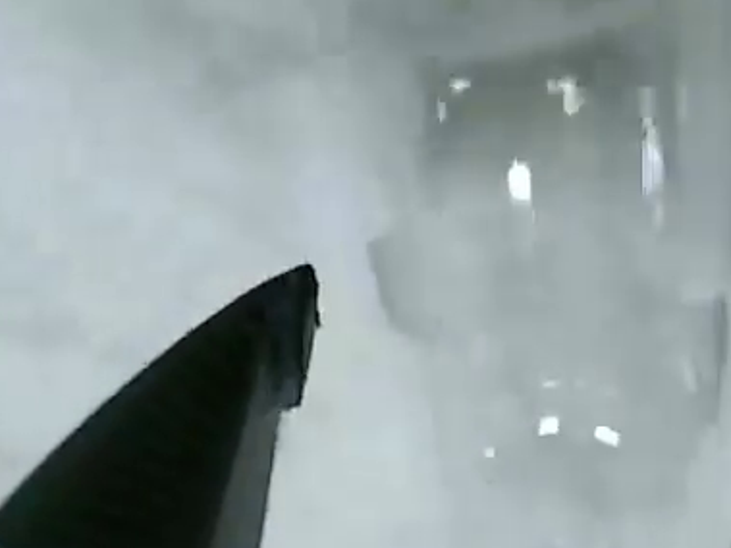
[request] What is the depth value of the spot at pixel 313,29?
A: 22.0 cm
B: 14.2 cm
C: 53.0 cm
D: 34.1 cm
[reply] B
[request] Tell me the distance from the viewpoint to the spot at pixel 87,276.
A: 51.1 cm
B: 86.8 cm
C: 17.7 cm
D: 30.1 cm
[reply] C
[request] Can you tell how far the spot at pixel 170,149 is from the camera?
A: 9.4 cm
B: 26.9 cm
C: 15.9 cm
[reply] C
